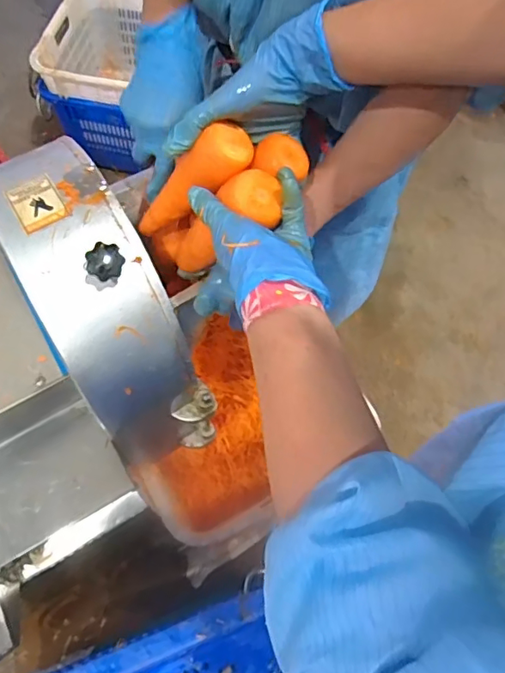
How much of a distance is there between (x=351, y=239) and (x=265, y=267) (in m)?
0.410

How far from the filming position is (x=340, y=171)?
50.1 centimetres

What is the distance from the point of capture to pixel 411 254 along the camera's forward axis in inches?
64.47

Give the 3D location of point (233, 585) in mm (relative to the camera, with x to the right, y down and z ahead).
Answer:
(-54, 563, 1231)

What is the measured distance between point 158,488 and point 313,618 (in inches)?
29.77

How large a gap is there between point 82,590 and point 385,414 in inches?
33.36

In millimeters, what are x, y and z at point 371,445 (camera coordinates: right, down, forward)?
(64, 59, 303)

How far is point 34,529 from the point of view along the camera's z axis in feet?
1.965

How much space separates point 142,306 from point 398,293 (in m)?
1.170

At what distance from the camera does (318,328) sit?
1.135ft

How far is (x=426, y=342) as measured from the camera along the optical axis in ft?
5.000

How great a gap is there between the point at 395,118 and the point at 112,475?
497mm

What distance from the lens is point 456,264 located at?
64.61 inches

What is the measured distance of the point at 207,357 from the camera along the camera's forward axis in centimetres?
119.0

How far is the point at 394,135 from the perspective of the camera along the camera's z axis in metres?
0.469

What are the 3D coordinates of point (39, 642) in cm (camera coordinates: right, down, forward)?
(-47.9, 67.2, 115.6)

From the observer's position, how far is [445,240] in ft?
5.496

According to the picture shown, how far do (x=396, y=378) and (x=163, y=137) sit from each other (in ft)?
3.586
